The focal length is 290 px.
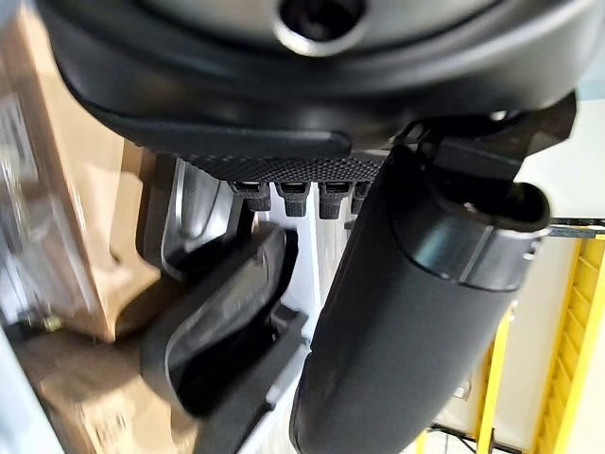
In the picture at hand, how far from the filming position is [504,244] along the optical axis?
0.052 metres

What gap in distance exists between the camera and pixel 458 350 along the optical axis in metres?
0.064

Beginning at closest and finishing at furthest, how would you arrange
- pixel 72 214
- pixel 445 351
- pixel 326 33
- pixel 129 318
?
pixel 326 33 < pixel 445 351 < pixel 72 214 < pixel 129 318

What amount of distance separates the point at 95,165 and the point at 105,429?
0.785 ft

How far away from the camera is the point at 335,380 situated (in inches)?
2.95

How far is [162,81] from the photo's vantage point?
50 millimetres

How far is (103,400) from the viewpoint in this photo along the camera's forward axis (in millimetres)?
259

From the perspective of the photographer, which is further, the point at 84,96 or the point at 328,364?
the point at 328,364

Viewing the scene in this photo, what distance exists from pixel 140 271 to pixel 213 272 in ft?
0.240

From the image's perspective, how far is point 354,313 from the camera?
0.068 m

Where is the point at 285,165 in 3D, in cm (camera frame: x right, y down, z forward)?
(-1.0, -2.3, 9.0)

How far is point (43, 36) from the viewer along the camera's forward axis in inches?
7.51

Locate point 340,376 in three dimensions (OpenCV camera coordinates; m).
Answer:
(0.006, 0.035, 0.073)

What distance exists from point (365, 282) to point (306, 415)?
5.0 centimetres

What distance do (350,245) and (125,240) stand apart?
0.949 ft

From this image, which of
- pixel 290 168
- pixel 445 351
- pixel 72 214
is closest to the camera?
pixel 445 351

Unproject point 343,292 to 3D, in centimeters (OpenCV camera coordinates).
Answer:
(0.6, 1.3, 7.1)

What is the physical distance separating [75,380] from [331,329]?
329mm

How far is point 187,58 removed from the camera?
4.6 centimetres

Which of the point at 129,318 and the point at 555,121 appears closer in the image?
the point at 555,121

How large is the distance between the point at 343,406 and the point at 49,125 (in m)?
0.280

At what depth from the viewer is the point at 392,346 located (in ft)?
0.214

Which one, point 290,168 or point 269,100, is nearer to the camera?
point 269,100
